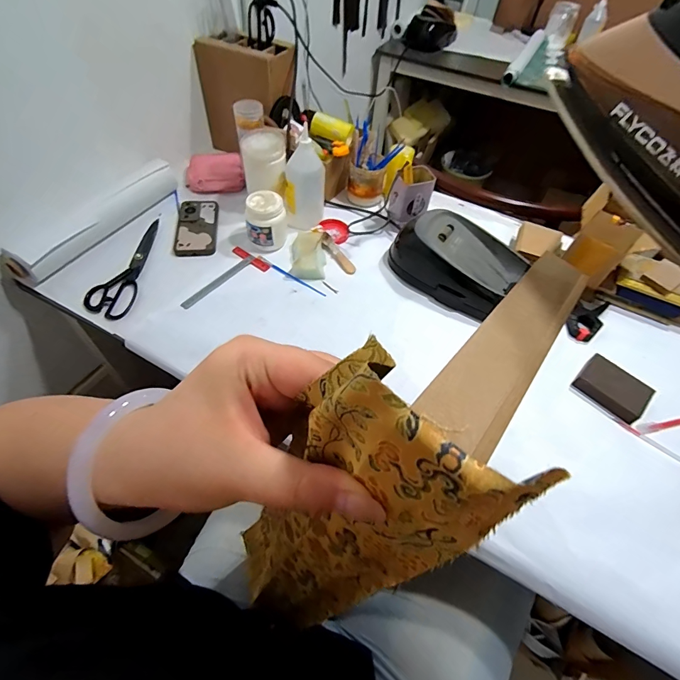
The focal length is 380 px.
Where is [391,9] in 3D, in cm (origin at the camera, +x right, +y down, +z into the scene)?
(20.8, -132.6, 151.7)

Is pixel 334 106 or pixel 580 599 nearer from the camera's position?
pixel 580 599

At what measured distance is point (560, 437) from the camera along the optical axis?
1.788 ft

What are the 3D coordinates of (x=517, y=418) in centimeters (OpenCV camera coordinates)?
(26.4, 11.6, 56.2)

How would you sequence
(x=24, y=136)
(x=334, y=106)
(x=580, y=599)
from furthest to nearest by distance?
(x=334, y=106), (x=24, y=136), (x=580, y=599)

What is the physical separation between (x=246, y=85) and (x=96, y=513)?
0.99 meters

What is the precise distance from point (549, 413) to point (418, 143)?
1.59 metres

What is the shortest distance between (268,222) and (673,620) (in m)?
0.79

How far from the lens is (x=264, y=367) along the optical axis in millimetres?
166

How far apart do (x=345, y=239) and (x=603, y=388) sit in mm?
534

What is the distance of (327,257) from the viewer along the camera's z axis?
745mm

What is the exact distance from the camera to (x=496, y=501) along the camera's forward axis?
5.06 inches

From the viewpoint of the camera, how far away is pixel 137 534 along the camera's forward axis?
0.22 m

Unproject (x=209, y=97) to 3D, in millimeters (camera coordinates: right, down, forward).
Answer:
(-305, -566, 883)

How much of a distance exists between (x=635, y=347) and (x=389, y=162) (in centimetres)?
58.9

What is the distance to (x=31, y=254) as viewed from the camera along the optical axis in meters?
0.71

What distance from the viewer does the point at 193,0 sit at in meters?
0.79

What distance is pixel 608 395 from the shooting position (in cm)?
58.5

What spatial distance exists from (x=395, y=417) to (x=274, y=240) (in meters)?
0.68

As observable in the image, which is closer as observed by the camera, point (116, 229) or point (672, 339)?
point (672, 339)

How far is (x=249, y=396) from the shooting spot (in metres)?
0.17

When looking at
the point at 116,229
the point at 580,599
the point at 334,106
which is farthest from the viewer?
the point at 334,106

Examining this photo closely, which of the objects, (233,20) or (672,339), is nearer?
(672,339)
